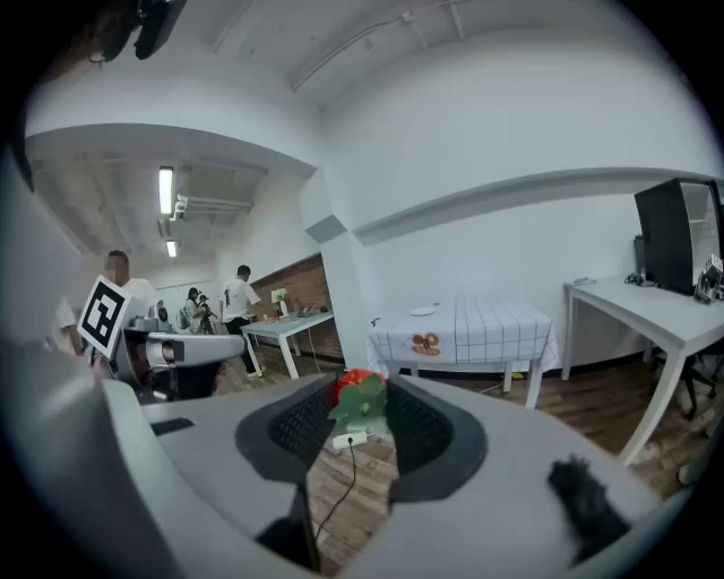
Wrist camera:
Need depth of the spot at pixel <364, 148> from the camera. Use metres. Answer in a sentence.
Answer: It's 1.23 metres away.
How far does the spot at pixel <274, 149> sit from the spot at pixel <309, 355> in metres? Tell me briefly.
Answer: ~2.58 metres
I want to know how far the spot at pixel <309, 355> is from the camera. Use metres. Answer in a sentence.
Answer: That's 2.47 metres.
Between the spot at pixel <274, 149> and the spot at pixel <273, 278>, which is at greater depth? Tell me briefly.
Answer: The spot at pixel <273, 278>, by depth.
